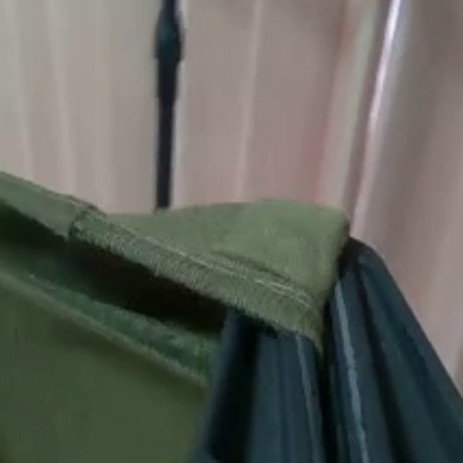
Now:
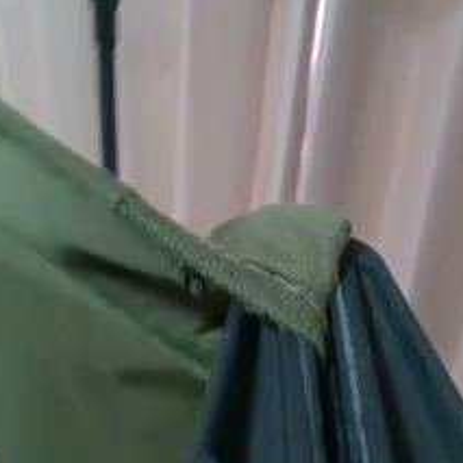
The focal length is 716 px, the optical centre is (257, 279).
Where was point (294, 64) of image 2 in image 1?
[353, 123]
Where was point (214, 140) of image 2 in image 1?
[268, 196]
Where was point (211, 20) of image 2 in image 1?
[272, 79]
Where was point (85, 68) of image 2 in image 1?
[145, 121]
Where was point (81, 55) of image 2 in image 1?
[141, 108]
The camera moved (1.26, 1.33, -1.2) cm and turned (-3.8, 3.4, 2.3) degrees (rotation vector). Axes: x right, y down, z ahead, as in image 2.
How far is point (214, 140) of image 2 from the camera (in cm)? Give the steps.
Match in image 1: (268, 196)
Lens distortion: small
Corrected for the turn = (268, 196) rotated by (3.8, -3.4, -2.3) degrees = (221, 148)
Parallax in y = 148 - 140 = 8 px, too small to triangulate
Depth ≈ 103.1 cm
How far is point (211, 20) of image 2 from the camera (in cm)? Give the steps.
Match in image 1: (272, 79)
Lens distortion: small
Corrected for the turn = (272, 79) rotated by (3.8, -3.4, -2.3) degrees = (220, 27)
Parallax in x = 220 - 211 = 9 px, too small to triangulate
Depth ≈ 92.5 cm
